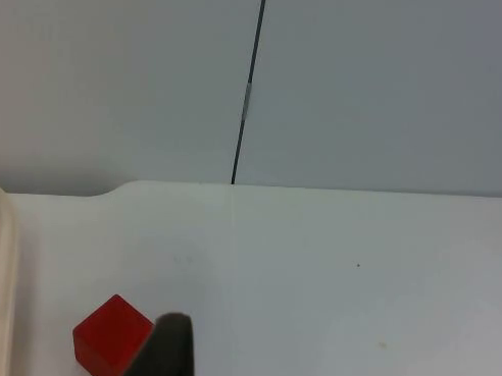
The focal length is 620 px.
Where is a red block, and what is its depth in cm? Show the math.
Pixel: (109, 338)
Edges: (85, 367), (134, 308)
Apparent size = sqrt((134 - 85)^2 + (367 - 308)^2) = 77 px
Actual size ≈ 6.3 cm
Depth = focal length * actual size / apparent size = 620 * 6.3 / 77 = 50.7 cm
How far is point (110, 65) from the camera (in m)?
0.58
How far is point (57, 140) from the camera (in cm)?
64.9
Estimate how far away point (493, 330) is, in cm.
60.7
